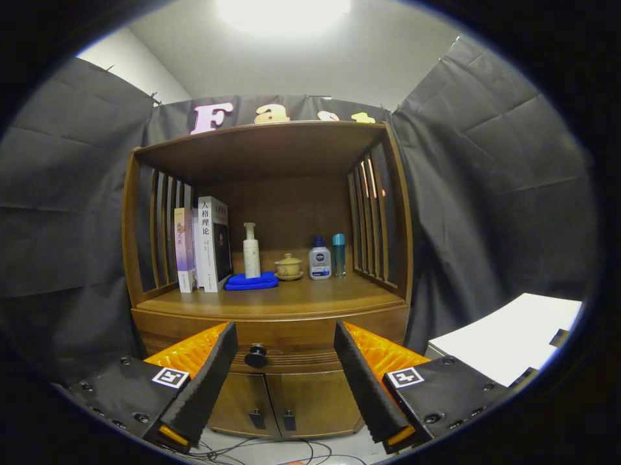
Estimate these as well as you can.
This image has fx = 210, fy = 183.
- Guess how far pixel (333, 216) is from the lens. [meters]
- approx. 0.688 m
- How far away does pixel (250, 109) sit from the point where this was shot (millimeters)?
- approx. 1398 mm
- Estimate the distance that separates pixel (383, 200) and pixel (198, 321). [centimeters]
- approx. 45.5 cm
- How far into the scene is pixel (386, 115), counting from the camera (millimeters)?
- approx. 1599 mm
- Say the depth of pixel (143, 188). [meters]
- approx. 0.804 m
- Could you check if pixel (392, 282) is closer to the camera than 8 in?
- nope
